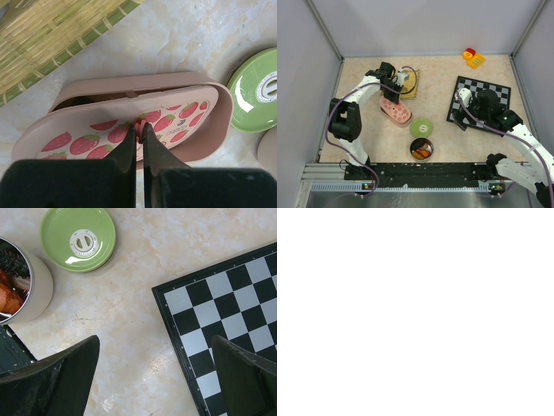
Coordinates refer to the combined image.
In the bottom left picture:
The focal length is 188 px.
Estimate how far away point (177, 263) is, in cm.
31.7
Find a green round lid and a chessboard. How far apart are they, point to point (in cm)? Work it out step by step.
Green round lid: pixel (78, 238), depth ≈ 29.3 cm
Chessboard: pixel (258, 295), depth ≈ 30.6 cm
Offset in the image plane ≈ 30.4 cm
Depth offset = 30.6 - 29.3 = 1.3 cm
Straight-line distance = √(offset in the image plane² + depth offset²) = √(30.4² + 1.3²) = 30.4 cm
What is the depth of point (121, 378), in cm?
30.9
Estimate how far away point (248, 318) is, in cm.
30.5
